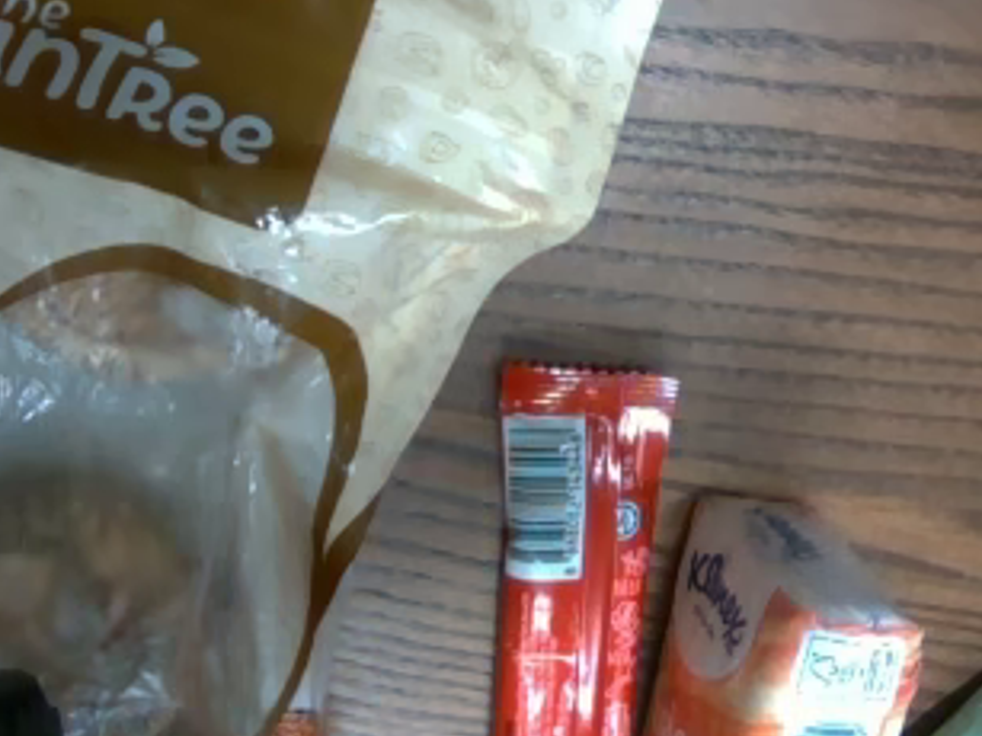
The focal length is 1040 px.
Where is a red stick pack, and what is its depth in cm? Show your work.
Position in the image: (580, 414)
Opposite edges: (500, 647), (637, 660)
Size in the image = sqrt((637 - 500)**2 + (660 - 647)**2) = 138 px
Physical size ~ 2.8 cm
Distance from the camera = focal length * physical size / size in the image = 1040 * 2.8 / 138 = 21.1 cm
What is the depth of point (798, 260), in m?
0.207
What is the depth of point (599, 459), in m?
0.198
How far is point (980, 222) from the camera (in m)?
0.214
